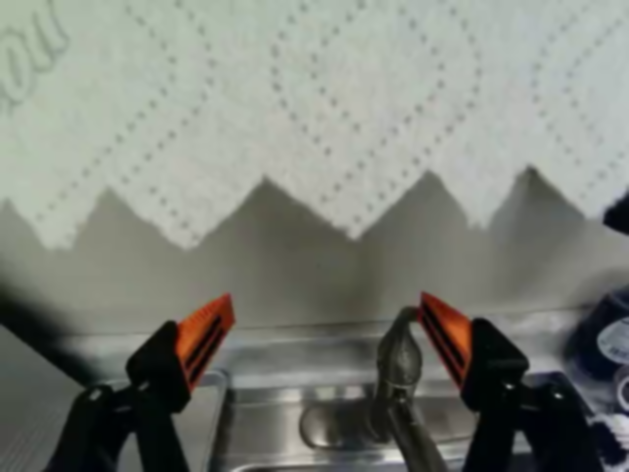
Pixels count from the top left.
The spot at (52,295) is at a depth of 33.9cm.
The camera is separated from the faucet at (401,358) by 24.0cm.
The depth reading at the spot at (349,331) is 37.8cm.
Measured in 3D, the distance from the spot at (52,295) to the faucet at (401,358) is 49.4cm.
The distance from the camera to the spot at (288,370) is 40.9cm.
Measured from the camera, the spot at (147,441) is 8.4cm away.
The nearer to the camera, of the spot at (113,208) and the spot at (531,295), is the spot at (113,208).
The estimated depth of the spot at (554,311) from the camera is 37.7cm.
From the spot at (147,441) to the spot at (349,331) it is 32.0cm.
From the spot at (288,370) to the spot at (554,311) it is 45.3cm.
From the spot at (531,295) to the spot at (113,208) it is 57.5cm.
